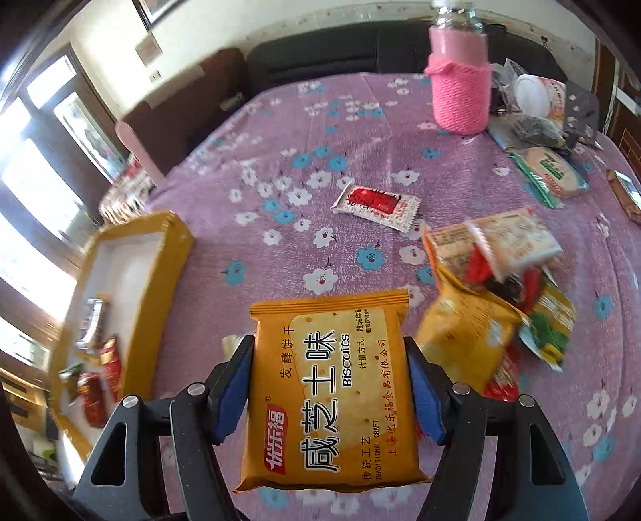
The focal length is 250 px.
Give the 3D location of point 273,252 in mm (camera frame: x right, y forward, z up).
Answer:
(-48, 214, 20)

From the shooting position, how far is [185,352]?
18.8 centimetres

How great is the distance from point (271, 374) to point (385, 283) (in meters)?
0.111

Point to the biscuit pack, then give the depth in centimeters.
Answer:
(330, 394), 8.6 centimeters

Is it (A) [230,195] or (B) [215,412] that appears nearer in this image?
(B) [215,412]

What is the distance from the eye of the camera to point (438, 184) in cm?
20.3

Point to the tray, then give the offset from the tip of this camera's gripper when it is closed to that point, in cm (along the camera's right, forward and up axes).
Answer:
[160, 276], offset (-16.2, 6.9, 3.6)

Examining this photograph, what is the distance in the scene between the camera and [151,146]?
2.828ft

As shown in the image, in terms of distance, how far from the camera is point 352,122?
301 mm

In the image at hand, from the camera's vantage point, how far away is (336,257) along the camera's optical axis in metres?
0.196

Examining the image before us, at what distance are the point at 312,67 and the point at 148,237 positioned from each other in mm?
1274

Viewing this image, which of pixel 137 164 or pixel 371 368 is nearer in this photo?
pixel 371 368

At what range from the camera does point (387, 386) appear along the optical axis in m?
0.087

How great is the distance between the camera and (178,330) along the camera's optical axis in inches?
7.91

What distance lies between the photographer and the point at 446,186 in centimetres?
20.0

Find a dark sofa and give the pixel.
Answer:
[320,55]

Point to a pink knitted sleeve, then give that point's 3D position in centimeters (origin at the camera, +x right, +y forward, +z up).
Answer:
(460, 86), at (14.9, 18.3, 21.1)

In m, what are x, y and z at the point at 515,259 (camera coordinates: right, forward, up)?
(0.110, 0.113, 0.009)

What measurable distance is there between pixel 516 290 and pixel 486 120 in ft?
0.798

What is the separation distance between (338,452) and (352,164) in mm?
240

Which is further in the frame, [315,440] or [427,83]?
[427,83]

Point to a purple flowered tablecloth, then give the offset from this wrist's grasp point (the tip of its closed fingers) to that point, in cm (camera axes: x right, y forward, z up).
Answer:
(360, 168), offset (3.3, 10.0, 14.3)
